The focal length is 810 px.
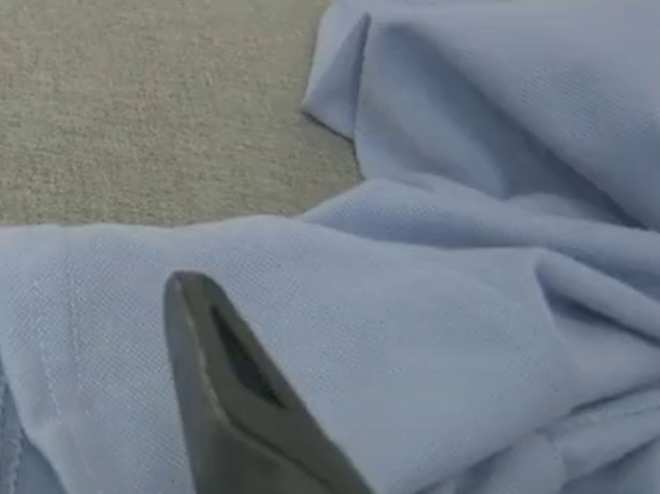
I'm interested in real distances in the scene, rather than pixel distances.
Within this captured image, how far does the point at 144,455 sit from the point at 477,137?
14.8cm

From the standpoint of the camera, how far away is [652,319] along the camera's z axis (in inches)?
8.19

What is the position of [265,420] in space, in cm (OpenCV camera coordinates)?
(-0.6, 1.7, 8.4)

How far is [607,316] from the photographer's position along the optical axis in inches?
8.23

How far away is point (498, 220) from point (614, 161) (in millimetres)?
41

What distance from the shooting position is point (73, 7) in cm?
27.7

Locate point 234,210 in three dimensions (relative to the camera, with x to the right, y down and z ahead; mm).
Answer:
(-25, -10, 230)

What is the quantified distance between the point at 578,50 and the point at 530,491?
0.116 meters

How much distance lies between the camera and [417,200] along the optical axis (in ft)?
0.711

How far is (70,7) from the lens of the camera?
277 mm

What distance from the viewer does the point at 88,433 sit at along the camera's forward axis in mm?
144

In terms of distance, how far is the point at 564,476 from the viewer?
19.0 centimetres

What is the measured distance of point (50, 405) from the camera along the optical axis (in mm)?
143

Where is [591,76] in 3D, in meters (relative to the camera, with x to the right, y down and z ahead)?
(0.063, -0.043, 0.235)

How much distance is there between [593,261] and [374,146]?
0.078 m

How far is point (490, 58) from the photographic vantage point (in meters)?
0.239

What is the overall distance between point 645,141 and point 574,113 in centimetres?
1.7
